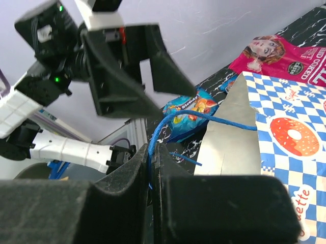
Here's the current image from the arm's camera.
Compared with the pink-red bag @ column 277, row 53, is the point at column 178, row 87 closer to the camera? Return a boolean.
True
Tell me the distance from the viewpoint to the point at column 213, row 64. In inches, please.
Roughly 29.4 in.
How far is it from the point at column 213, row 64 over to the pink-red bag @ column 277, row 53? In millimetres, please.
Roughly 277 mm.
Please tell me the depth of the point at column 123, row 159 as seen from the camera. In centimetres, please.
Roughly 55.3 cm.
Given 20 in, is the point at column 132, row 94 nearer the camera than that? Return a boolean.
True
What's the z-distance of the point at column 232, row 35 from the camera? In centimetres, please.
Roughly 69.0 cm.
